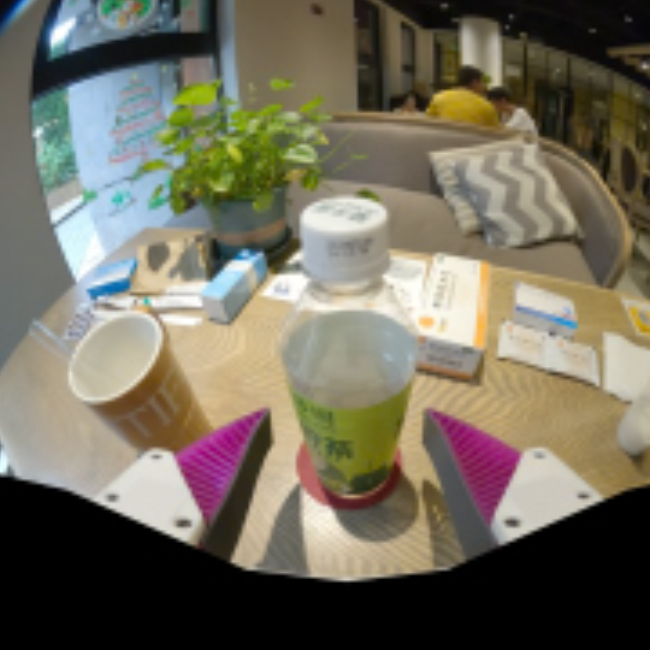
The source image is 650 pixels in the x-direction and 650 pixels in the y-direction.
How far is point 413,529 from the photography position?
202 millimetres

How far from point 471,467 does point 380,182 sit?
1388 mm

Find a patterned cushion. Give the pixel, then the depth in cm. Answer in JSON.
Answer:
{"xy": [521, 193], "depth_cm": 85.2}

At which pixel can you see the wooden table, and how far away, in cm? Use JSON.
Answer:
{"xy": [485, 417], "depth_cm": 26.8}

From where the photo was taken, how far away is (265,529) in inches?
8.33

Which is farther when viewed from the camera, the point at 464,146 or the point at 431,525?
the point at 464,146

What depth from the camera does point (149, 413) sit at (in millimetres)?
183

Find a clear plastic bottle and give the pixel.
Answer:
(348, 380)

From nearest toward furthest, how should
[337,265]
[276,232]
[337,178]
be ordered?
[337,265] < [276,232] < [337,178]

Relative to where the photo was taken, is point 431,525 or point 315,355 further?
point 431,525

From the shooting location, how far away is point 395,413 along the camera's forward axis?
135 mm

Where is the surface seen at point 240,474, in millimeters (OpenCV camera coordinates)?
(-31, 54, 102)

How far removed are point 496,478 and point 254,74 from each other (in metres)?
2.076

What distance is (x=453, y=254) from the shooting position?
87.2 cm

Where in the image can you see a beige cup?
[131, 373]

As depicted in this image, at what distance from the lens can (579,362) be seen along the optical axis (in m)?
0.286

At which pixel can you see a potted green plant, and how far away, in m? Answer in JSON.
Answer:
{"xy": [240, 153], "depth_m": 0.353}

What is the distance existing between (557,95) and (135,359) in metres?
6.573

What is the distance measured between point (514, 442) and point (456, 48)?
21.664ft

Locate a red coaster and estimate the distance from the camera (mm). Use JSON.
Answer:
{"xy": [352, 500], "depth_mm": 227}

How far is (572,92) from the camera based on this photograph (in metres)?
2.966

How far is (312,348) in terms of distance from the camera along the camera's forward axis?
11.1 cm

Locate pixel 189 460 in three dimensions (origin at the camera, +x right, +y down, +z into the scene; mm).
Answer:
(-51, 51, 101)
